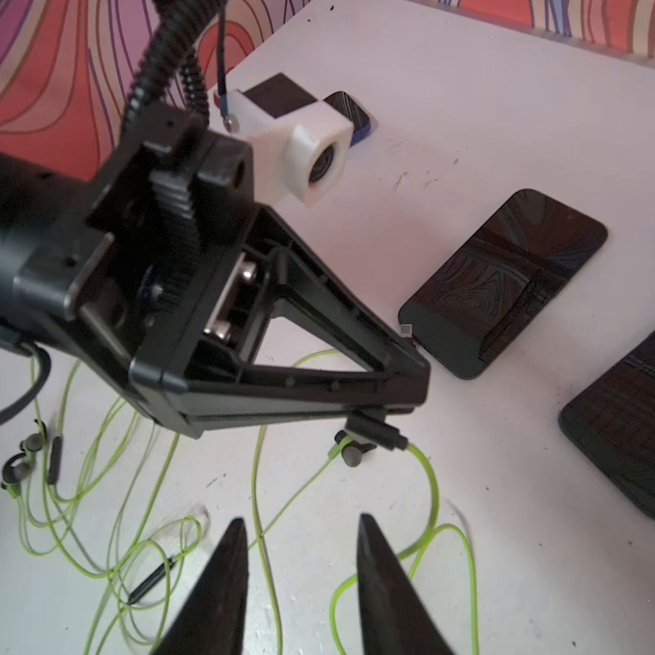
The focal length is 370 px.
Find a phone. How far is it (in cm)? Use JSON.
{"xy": [500, 285], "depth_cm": 27.2}
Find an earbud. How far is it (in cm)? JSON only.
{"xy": [350, 457], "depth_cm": 24.2}
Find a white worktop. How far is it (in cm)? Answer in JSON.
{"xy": [593, 113], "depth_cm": 31.8}
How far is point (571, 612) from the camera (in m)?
0.20
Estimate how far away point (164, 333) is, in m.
0.10
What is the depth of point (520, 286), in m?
0.27
